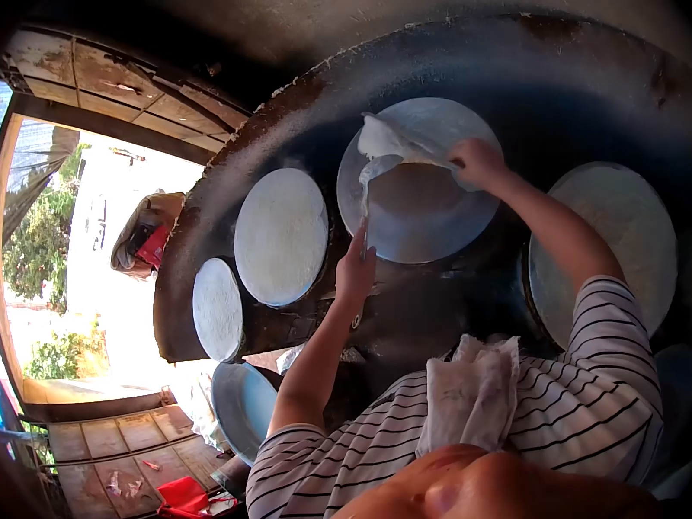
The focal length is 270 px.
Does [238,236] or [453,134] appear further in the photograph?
[238,236]

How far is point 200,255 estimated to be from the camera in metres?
1.096

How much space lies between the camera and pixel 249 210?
30.30 inches

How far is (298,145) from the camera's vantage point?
31.08 inches

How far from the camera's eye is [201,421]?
2.077m

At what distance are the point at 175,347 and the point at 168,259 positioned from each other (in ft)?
1.653

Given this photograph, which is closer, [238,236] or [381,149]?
[381,149]

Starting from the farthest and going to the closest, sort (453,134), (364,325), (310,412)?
(364,325)
(453,134)
(310,412)

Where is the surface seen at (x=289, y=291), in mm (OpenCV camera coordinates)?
(-142, 81, 656)

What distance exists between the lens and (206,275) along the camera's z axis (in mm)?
911

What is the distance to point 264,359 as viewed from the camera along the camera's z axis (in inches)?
77.17

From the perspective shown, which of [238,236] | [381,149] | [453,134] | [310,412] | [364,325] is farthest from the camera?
[364,325]

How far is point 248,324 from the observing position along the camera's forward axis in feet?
2.599

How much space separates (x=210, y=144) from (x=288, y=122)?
3.774 ft

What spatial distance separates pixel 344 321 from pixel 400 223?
0.224 metres

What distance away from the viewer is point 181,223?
85.6 centimetres

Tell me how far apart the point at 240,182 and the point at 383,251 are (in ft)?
2.086

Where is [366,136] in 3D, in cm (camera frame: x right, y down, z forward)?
(4.6, -28.5, 57.0)

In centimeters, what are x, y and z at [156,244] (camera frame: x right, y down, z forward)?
(-138.4, -9.8, 158.1)

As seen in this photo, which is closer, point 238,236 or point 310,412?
point 310,412

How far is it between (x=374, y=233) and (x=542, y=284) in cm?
34.9

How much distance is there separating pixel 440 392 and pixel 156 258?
2.019 m

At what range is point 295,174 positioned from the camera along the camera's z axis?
66.7 centimetres
